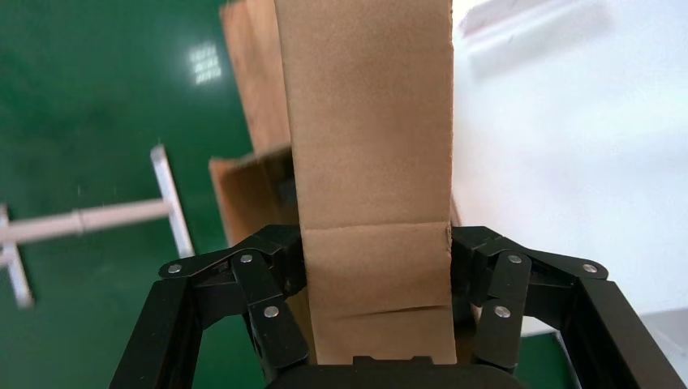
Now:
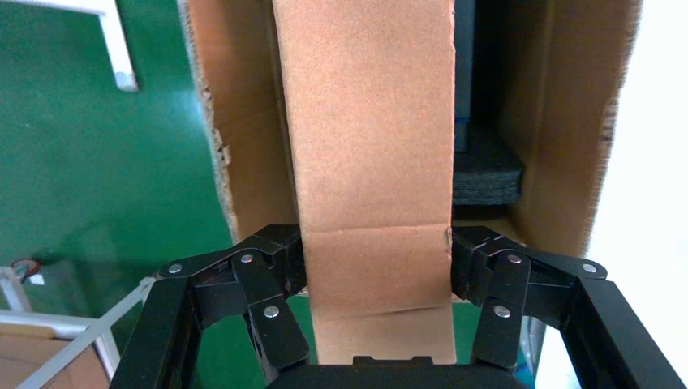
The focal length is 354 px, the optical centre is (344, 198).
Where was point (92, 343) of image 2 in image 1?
out of view
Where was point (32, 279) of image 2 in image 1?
out of view
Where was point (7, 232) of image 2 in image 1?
out of view
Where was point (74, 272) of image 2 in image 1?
out of view
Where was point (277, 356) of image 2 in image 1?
on the gripper
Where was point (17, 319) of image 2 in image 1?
out of view
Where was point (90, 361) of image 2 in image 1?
out of view
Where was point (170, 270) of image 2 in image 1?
on the gripper
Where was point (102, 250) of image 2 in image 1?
out of view
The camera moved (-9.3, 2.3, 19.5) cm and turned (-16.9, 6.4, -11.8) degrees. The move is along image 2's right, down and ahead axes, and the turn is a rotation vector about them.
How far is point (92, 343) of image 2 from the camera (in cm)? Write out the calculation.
Match in image 1: out of view, so can't triangulate
Estimated depth ≈ 110.5 cm
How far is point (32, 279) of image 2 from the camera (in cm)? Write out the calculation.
Match in image 1: out of view, so can't triangulate
Estimated depth ≈ 194.6 cm
